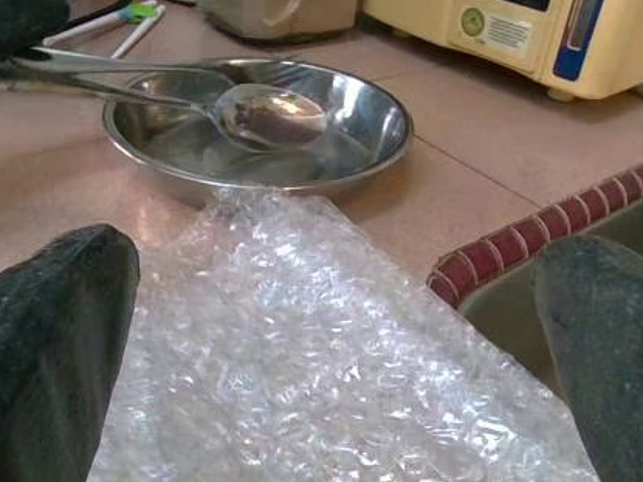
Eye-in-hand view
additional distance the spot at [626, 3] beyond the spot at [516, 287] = 5.5 cm
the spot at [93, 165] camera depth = 32.6 cm
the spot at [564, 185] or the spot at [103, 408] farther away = the spot at [564, 185]
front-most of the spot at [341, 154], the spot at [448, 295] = the spot at [448, 295]
